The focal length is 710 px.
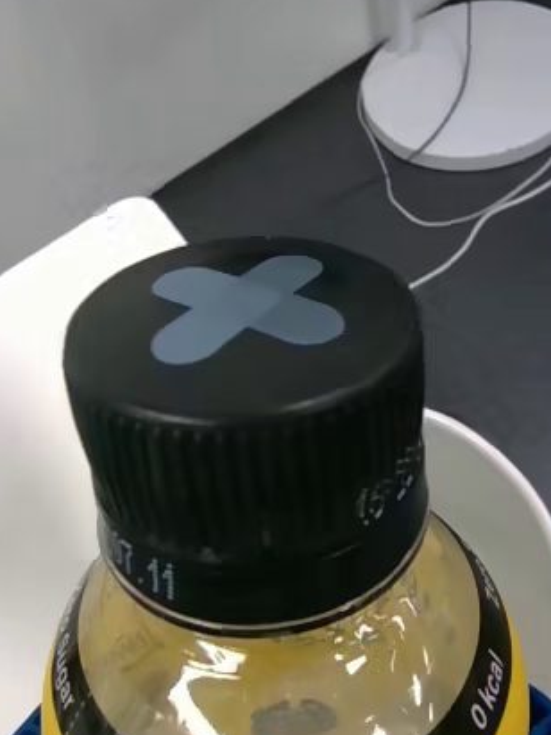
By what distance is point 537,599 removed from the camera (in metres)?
0.308

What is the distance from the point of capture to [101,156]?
1828 millimetres

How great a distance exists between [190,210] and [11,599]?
4.854 feet

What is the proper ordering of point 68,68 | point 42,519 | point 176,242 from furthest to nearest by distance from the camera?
1. point 68,68
2. point 176,242
3. point 42,519

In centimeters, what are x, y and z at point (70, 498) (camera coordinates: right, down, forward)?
(-18.8, 12.1, 64.4)

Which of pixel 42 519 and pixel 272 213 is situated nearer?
pixel 42 519

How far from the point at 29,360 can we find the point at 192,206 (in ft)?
4.198

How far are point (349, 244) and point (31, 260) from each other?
103.5 centimetres

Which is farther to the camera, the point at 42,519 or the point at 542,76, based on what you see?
the point at 542,76

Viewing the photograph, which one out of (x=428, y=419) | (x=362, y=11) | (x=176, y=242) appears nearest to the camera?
(x=428, y=419)

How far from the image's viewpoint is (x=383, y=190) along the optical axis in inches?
71.29

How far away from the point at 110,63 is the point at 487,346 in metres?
1.058

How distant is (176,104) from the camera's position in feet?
6.091

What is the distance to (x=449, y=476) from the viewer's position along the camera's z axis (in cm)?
36.2

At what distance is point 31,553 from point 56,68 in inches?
51.59

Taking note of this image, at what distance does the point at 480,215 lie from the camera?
1.685m

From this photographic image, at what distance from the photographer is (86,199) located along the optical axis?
188.8 cm

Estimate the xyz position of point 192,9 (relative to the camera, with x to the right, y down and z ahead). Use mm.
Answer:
(-189, -815, 1716)

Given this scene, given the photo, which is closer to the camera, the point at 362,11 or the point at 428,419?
the point at 428,419

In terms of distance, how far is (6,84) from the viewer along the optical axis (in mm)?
1580

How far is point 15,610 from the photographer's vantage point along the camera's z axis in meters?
0.597

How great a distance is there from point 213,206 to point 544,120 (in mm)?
850

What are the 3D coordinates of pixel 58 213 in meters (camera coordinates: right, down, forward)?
(-0.552, -0.386, 1.864)
